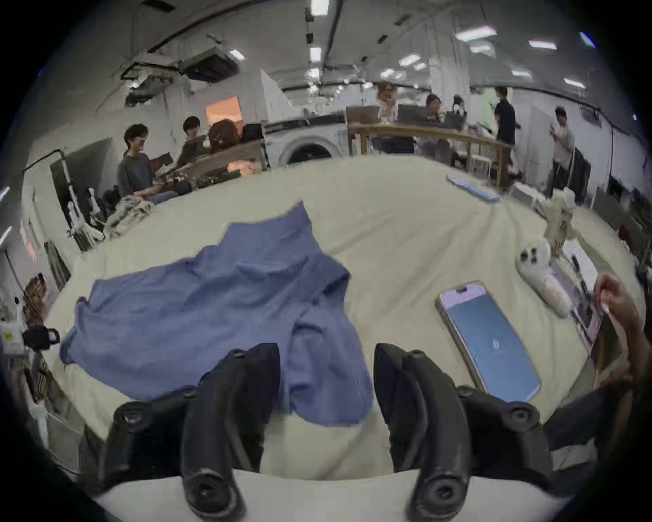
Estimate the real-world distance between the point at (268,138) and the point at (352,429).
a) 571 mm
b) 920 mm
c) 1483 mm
c
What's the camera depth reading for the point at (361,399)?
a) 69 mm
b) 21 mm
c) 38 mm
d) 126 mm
d
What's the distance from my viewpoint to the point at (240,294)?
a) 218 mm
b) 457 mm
a
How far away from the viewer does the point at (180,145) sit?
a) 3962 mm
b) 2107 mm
a
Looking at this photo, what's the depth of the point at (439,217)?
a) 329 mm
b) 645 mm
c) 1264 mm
a
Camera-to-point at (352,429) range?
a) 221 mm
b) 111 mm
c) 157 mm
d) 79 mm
b
